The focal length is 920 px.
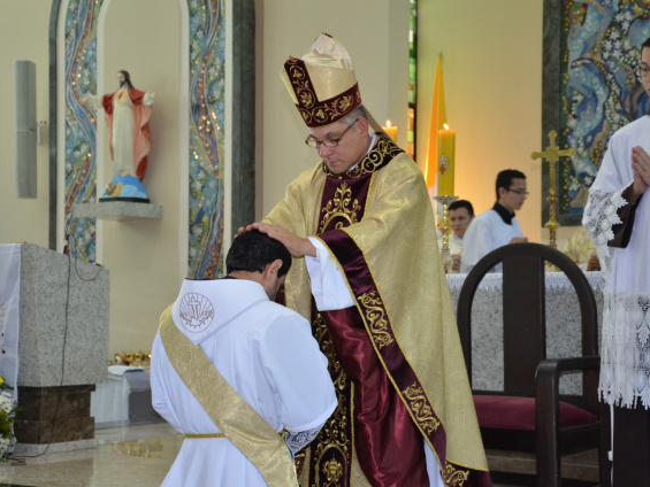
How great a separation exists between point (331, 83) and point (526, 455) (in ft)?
6.21

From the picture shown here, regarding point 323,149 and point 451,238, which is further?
point 451,238

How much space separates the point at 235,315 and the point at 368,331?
703 millimetres

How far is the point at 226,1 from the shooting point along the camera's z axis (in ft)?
27.9

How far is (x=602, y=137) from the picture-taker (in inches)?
308

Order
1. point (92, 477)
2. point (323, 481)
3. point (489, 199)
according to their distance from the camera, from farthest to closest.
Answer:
point (489, 199) > point (92, 477) > point (323, 481)

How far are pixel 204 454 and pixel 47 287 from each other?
3.49m

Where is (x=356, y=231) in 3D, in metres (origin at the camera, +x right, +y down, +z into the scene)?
(0.10, -0.04, 2.89)

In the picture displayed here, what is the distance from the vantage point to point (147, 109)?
9.01 meters

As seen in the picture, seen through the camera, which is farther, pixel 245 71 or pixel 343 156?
pixel 245 71

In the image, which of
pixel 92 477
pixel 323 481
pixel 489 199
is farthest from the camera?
pixel 489 199

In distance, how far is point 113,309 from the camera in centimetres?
935

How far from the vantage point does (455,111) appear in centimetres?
996

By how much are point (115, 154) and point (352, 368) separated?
660 cm

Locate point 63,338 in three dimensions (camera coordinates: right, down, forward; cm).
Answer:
(-161, 58, 567)

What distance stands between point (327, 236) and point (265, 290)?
484 millimetres

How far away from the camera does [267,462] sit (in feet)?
7.62

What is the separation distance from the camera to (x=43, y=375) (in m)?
5.49

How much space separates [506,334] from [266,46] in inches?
205

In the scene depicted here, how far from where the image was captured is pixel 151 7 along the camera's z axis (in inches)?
369

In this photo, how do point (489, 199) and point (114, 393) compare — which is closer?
point (114, 393)

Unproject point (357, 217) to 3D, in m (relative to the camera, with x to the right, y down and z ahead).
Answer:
(0.11, -0.09, 3.18)

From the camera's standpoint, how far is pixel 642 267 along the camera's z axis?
3137 mm
